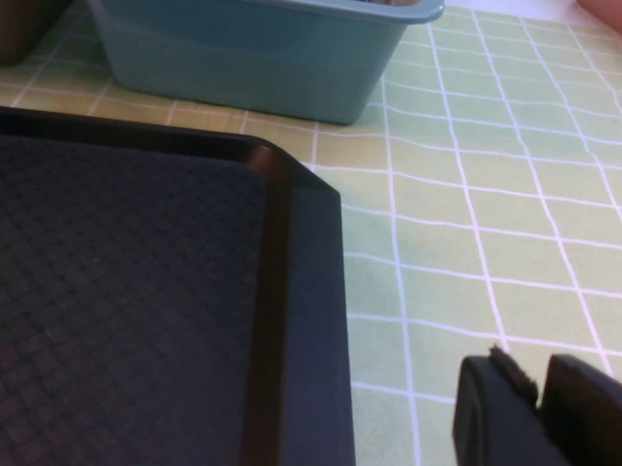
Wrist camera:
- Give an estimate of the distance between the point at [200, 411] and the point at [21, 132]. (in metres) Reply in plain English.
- Straight-line distance, the point at [200, 411] to the point at [21, 132]: 0.206 m.
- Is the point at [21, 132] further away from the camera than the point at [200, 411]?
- Yes
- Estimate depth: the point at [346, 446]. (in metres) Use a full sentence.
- The distance from the camera to the point at [346, 446] is 0.201 m.
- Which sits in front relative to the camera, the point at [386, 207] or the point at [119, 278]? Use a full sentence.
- Looking at the point at [386, 207] and the point at [119, 278], the camera sits closer to the point at [119, 278].
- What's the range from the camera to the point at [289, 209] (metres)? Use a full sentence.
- The picture puts the point at [289, 209] at a depth of 0.289 m.
